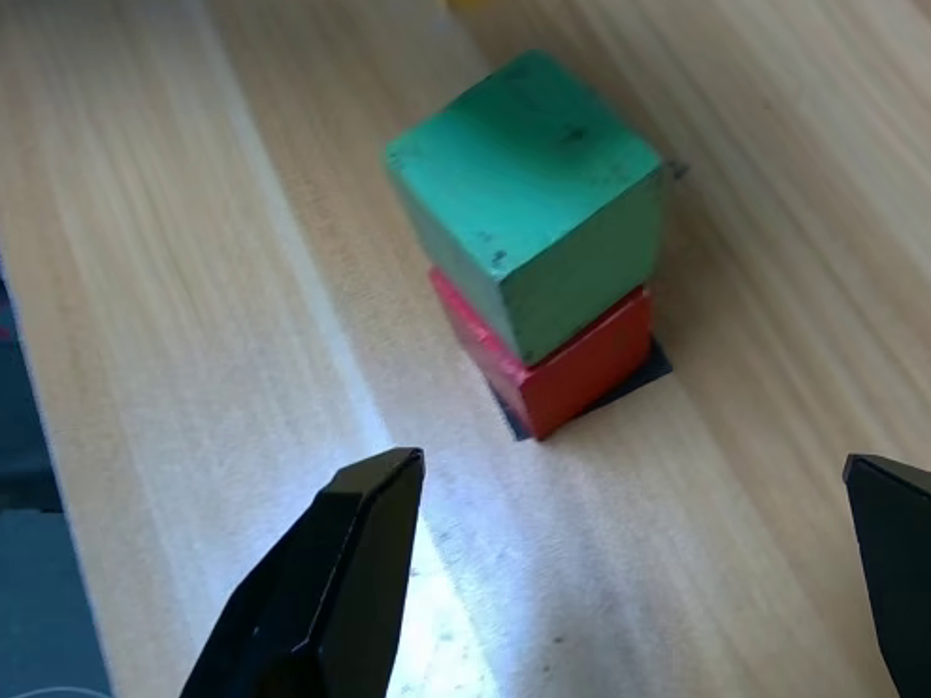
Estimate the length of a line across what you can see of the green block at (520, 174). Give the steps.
True size ≈ 5.4 cm
Edges: (460, 96), (617, 301)
Apparent size = √((617 - 460)² + (301 - 96)²) = 258 px
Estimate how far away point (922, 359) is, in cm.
20.3
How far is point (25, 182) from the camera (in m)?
0.256
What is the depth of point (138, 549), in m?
0.203
